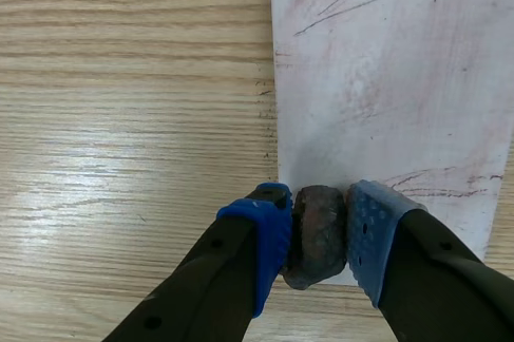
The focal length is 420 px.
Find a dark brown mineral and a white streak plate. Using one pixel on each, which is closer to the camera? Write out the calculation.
Dark brown mineral: pixel (317, 246), depth: about 12.8 cm
White streak plate: pixel (404, 76), depth: about 9.7 cm
Comparison: 9.7 < 12.8
Closer to the camera: white streak plate
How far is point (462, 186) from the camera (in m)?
0.108
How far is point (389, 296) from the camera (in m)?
0.114
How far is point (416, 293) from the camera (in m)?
0.102
